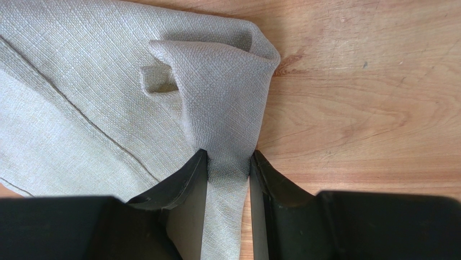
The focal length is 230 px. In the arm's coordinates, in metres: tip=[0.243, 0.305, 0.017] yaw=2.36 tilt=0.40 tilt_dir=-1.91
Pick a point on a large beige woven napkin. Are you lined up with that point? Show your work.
Large beige woven napkin: pixel (135, 79)
Going straight down, the gripper lands at: (226, 156)
Offset right in the picture ≈ -0.054 m
Offset up in the picture ≈ 0.047 m
Picture right, in the arm's axes = (cos(yaw), sin(yaw)) = (cos(2.36), sin(2.36)) = (-0.710, 0.704)
Picture up, in the arm's axes = (-sin(yaw), cos(yaw)) = (-0.704, -0.710)
Move = offset right × picture right + offset up × picture up = -0.054 × (-0.710, 0.704) + 0.047 × (-0.704, -0.710) = (0.005, -0.071) m
Target = tip + move = (0.243, 0.305) + (0.005, -0.071) = (0.248, 0.234) m
Length of the move = √(0.005² + (-0.071)²) = 0.071 m
Lined up (within 0.02 m)? 0.071 ≥ 0.02, so no
